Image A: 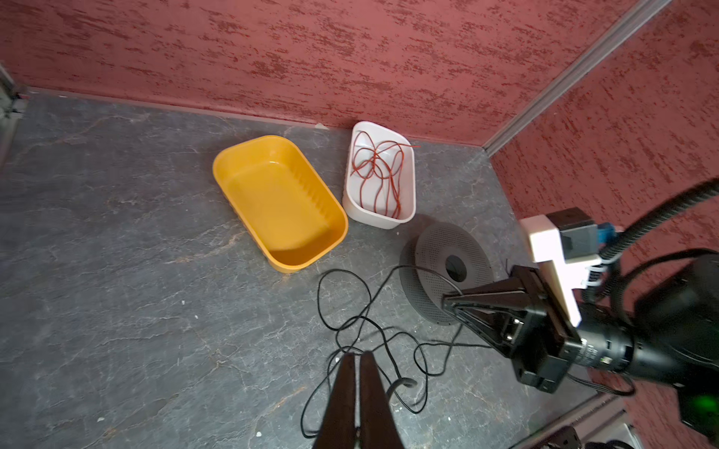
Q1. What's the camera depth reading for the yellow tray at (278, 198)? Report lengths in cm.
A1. Roughly 51.6 cm from the viewpoint.

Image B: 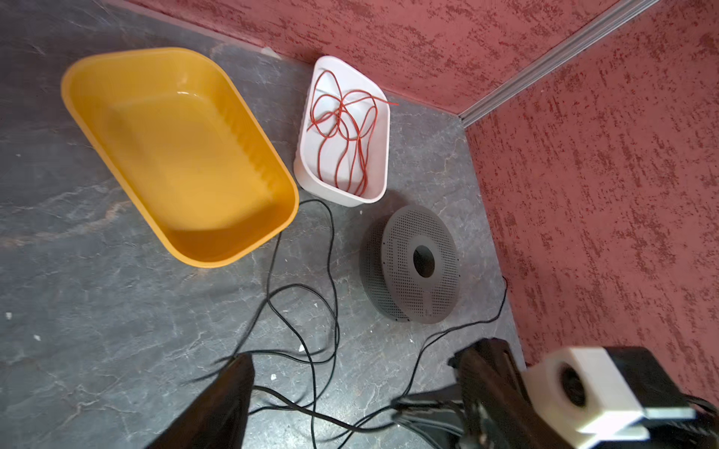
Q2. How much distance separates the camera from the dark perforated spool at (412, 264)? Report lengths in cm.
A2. That's 43.8 cm.

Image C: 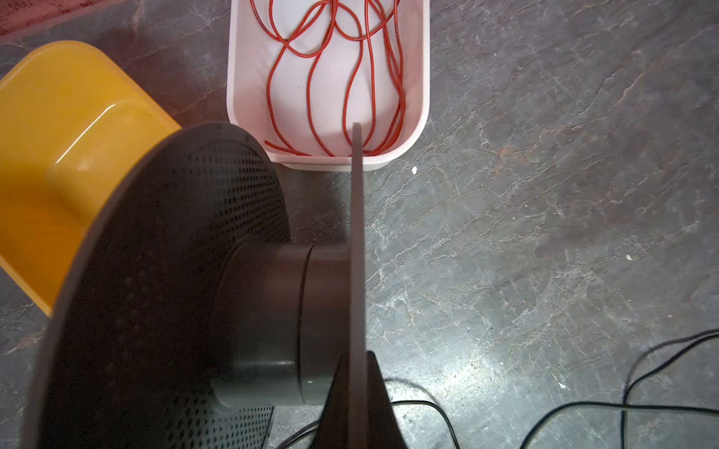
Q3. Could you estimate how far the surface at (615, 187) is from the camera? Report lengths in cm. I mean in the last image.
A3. Close to 26.4 cm.

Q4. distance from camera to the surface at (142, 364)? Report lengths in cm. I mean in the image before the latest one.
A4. Roughly 27.3 cm.

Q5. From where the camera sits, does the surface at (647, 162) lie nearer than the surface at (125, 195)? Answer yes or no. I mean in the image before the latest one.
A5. No

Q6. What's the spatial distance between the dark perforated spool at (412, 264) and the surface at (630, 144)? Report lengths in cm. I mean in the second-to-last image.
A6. About 55.7 cm apart.

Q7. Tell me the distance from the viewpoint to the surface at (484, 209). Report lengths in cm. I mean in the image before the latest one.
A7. I'd say 74.0 cm.

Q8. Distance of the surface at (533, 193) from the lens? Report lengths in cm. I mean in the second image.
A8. Estimated at 69.6 cm.

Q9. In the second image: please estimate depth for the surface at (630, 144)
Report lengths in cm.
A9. It's 54.7 cm away.

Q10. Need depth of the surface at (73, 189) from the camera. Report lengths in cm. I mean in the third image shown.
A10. 26.1 cm or so.

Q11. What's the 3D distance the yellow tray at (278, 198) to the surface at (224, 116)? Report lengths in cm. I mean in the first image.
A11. It comes to 21.9 cm.

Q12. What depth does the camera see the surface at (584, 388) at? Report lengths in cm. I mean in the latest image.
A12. The depth is 24.9 cm.

